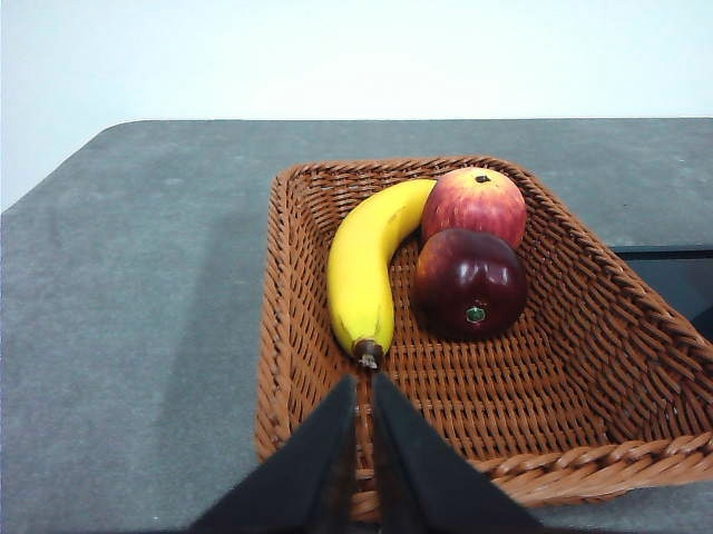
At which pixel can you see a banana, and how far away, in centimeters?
[361,267], 29.1 centimeters

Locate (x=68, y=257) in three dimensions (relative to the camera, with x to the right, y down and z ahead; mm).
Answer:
(-227, -8, 389)

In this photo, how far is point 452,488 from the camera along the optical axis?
0.075m

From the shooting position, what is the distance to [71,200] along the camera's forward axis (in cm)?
47.4

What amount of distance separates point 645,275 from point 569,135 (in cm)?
34.4

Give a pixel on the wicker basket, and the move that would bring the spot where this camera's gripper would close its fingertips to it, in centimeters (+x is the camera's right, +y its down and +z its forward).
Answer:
(291, 334), offset (-3.6, 0.2, 11.5)

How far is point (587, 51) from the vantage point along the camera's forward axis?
2.272 ft

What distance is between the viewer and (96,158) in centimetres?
56.6

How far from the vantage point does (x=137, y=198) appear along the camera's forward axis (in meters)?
0.482

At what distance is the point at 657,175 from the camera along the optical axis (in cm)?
55.2

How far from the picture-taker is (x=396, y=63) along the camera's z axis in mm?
680

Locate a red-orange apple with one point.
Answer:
(474, 204)

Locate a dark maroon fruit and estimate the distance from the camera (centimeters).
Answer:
(469, 280), 27.2 centimeters

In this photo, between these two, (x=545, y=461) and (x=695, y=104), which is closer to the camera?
(x=545, y=461)

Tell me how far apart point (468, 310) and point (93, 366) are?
0.705 ft

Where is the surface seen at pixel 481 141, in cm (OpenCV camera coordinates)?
(14.7, -15.9, 63.9)

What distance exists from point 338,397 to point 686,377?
0.183m

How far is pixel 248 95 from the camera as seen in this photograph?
0.685 metres

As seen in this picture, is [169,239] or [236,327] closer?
[236,327]

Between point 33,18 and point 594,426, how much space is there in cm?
73.5

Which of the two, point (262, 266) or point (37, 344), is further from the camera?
point (262, 266)
